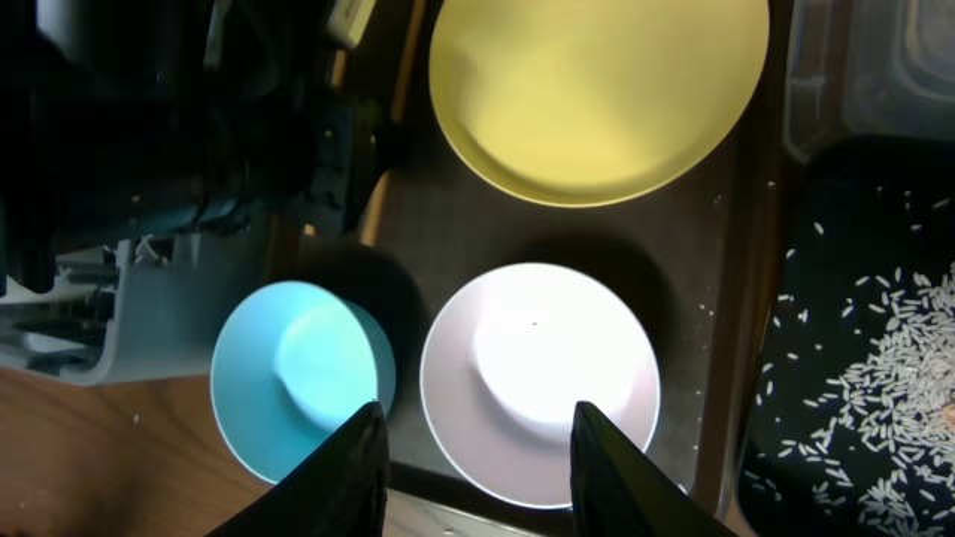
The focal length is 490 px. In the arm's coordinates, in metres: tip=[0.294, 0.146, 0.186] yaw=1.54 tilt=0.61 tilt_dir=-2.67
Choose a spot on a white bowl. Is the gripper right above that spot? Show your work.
White bowl: pixel (537, 373)
Spot straight below the gripper: (581, 359)
Error right in the picture ≈ -0.025 m
Error up in the picture ≈ -0.009 m
Picture right, in the arm's axes = (cos(yaw), sin(yaw)) = (cos(1.54), sin(1.54)) = (0.031, 1.000)
Picture up, in the arm's axes = (-sin(yaw), cos(yaw)) = (-1.000, 0.031)
Move = error right × picture right + error up × picture up = -0.025 × (0.031, 1.000) + (-0.009) × (-1.000, 0.031) = (0.008, -0.025) m
Target = tip + move = (0.294, 0.146) + (0.008, -0.025) = (0.302, 0.121) m
Distance to move = √(0.008² + (-0.025)²) = 0.026 m
Lined up (within 0.02 m)? 0.026 ≥ 0.02, so no
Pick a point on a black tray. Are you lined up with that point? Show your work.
Black tray: pixel (857, 239)
Spot straight below the gripper: (581, 359)
Error right in the picture ≈ 0.136 m
Error up in the picture ≈ 0.063 m
Picture right, in the arm's axes = (cos(yaw), sin(yaw)) = (cos(1.54), sin(1.54)) = (0.031, 1.000)
Picture up, in the arm's axes = (-sin(yaw), cos(yaw)) = (-1.000, 0.031)
Move = error right × picture right + error up × picture up = 0.136 × (0.031, 1.000) + 0.063 × (-1.000, 0.031) = (-0.059, 0.138) m
Target = tip + move = (0.294, 0.146) + (-0.059, 0.138) = (0.235, 0.284) m
Distance to move = √((-0.059)² + 0.138²) = 0.150 m
Lined up (within 0.02 m)? 0.150 ≥ 0.02, so no
